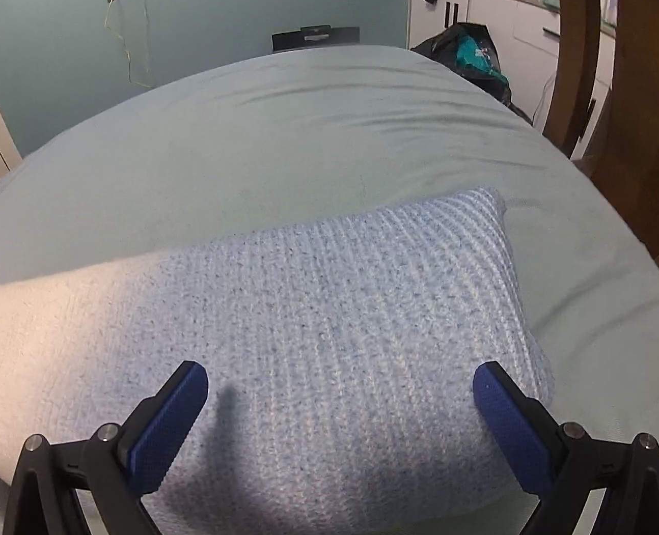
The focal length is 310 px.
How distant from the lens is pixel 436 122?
33.8 cm

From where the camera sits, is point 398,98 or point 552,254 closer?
point 552,254

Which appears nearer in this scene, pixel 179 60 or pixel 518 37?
pixel 518 37

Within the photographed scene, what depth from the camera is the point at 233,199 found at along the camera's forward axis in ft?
0.88

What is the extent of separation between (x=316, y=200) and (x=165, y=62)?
1.53m

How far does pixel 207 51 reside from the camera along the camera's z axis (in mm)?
1179

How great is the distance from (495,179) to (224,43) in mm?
1506

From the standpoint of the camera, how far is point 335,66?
49.3 centimetres

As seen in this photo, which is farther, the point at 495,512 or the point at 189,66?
the point at 189,66

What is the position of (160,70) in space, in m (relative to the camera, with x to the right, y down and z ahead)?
(-0.850, -0.985, 1.173)

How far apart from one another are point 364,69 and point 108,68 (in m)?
1.48

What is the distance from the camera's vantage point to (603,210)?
244 mm

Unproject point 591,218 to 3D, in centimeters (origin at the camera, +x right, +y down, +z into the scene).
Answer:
(26.6, -5.3, 23.6)

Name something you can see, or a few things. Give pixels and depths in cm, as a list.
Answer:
- bed (289,143): 32.3 cm

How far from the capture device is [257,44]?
3.998 feet

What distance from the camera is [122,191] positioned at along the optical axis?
0.987 feet

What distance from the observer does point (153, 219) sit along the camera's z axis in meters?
0.26

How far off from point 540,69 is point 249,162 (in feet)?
3.47
